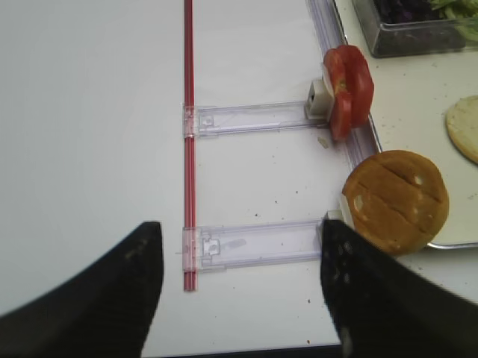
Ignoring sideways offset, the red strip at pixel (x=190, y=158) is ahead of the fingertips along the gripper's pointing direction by 247 millimetres.
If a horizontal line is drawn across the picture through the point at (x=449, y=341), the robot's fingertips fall above it.
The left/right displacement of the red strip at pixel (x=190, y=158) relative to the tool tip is 49 millimetres left.
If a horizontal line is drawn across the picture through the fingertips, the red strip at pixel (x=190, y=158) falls above it.
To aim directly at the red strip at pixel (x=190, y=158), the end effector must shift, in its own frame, down.
